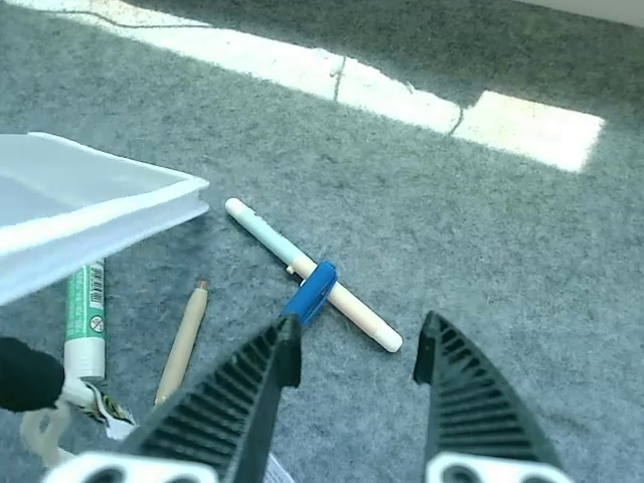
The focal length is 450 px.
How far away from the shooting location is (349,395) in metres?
0.250

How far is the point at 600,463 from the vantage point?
9.20 inches

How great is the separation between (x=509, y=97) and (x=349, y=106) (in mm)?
120

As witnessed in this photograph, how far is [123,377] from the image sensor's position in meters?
0.255

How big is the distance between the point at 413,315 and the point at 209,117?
8.05 inches

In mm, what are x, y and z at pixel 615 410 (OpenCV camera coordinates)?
(152, 91, 245)

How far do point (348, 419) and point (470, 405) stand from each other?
6.57 inches

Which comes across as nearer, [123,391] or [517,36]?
[123,391]

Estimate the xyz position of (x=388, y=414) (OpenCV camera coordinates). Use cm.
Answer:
(3.0, 9.3, 24.4)

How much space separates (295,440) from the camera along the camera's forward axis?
0.792ft

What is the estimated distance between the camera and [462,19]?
0.376 metres

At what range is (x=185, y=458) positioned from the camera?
3.03 inches

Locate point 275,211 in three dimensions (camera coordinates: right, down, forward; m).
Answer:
(-0.039, -0.020, 0.301)

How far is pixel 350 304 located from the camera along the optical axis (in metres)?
0.263

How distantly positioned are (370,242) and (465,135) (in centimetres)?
11.0

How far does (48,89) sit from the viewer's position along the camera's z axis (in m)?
0.348

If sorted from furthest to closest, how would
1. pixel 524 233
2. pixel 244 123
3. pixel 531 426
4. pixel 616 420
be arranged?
pixel 244 123, pixel 524 233, pixel 616 420, pixel 531 426

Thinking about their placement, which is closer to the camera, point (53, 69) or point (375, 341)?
point (375, 341)

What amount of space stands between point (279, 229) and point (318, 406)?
0.366 ft

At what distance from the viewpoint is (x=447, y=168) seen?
1.030 feet

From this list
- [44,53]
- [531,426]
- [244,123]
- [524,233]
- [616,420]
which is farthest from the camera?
[44,53]

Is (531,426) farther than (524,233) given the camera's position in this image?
No

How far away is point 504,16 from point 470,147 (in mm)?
139
